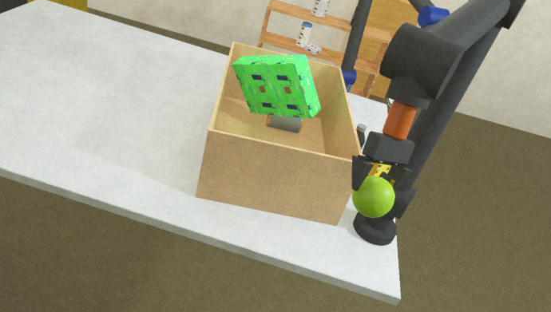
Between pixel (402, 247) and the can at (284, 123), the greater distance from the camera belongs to pixel (402, 247).
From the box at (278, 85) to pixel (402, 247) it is 1.68 m.
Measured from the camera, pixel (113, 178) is 1.17 m away.
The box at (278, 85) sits 1.40 m from the camera.
